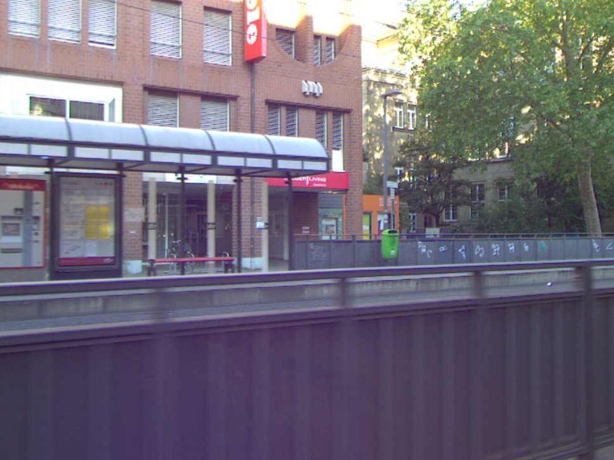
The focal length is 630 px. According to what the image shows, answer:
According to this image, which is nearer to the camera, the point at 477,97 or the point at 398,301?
the point at 398,301

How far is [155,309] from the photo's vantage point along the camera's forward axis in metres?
10.3

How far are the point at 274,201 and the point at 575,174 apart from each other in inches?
604

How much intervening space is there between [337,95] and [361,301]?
54.9 feet

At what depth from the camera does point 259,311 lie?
1024 centimetres

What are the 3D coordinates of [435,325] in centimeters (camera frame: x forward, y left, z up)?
(907, -179, -129)

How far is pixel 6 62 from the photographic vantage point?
19.5m

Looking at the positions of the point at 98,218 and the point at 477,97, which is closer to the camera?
the point at 98,218

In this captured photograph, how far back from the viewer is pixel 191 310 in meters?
10.5

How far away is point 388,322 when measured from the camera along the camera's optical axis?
9237mm

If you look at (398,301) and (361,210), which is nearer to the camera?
(398,301)

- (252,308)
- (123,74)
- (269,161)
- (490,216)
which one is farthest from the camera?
(490,216)

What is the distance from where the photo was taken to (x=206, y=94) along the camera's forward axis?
24.1m

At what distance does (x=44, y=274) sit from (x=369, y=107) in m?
39.3

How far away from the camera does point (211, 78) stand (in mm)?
23715

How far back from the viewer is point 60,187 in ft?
39.0

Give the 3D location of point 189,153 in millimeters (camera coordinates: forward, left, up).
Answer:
(11816, 2255, 1411)

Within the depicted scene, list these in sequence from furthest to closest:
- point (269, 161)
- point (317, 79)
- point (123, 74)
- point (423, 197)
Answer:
point (423, 197), point (317, 79), point (123, 74), point (269, 161)

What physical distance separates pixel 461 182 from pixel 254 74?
87.4 feet

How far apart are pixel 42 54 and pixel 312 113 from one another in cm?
1129

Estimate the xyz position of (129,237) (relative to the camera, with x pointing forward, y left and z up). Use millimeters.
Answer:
(21947, 6329, -248)

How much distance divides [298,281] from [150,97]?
42.9ft

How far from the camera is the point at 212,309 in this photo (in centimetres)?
1053
